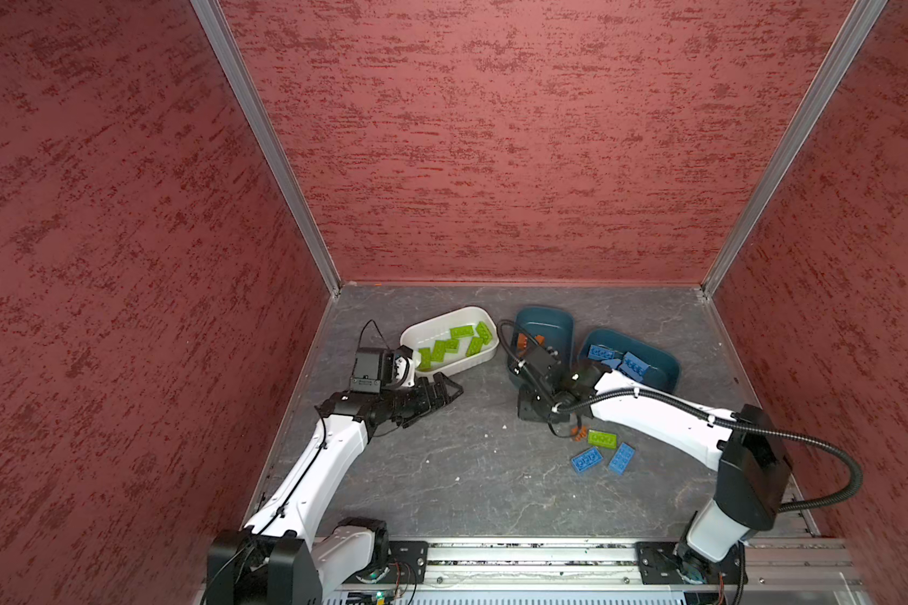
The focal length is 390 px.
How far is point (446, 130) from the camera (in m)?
0.902
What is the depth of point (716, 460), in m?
0.471
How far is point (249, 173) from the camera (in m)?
0.871
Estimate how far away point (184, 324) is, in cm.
68.6
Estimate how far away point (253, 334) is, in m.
0.879
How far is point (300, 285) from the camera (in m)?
1.085
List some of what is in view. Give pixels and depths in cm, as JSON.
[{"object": "blue lego", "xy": [623, 456], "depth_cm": 87.5}, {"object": "aluminium rail", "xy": [453, 565], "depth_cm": 76.5}]
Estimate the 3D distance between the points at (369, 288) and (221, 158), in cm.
52.8
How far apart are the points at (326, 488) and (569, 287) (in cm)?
93.4
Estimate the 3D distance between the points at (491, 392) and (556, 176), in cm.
57.3
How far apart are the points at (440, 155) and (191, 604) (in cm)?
103.2
